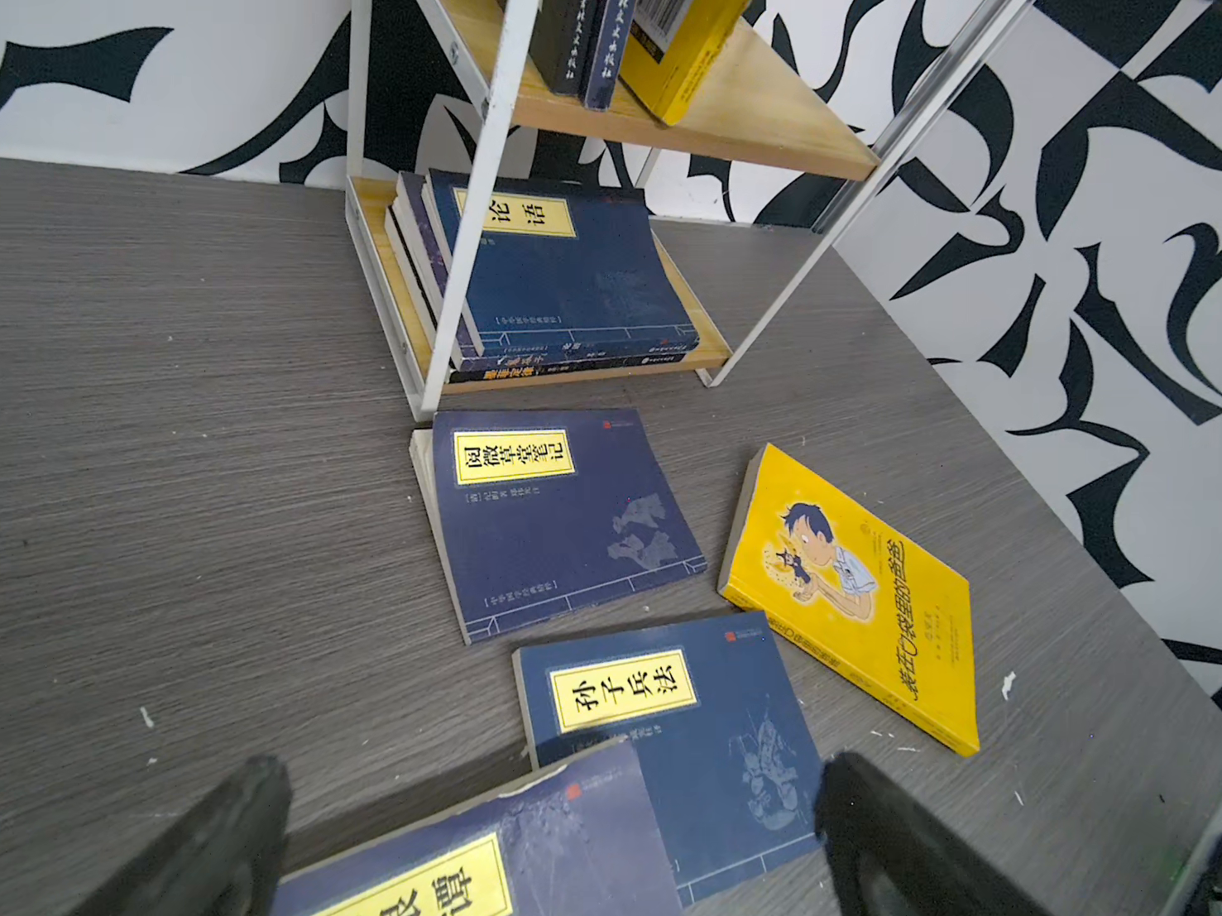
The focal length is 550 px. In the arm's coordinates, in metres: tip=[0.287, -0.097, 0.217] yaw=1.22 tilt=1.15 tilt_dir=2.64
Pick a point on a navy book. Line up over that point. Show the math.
Navy book: pixel (476, 899)
Where the gripper would land: (402, 877)
Gap right in the image ≈ 0.033 m
Gap up in the image ≈ -0.007 m
Image right, in the arm's axes = (cos(yaw), sin(yaw)) = (cos(1.22), sin(1.22)) = (0.344, 0.939)
Image up, in the arm's axes = (-sin(yaw), cos(yaw)) = (-0.939, 0.344)
Move = gap right × image right + gap up × image up = 0.033 × (0.344, 0.939) + (-0.007) × (-0.939, 0.344) = (0.018, 0.029) m
Goal = tip + move = (0.287, -0.097) + (0.018, 0.029) = (0.305, -0.068) m
Distance to move = √(0.018² + 0.029²) = 0.034 m
Lined up before moving (within 0.02 m)? 0.034 ≥ 0.02, so no
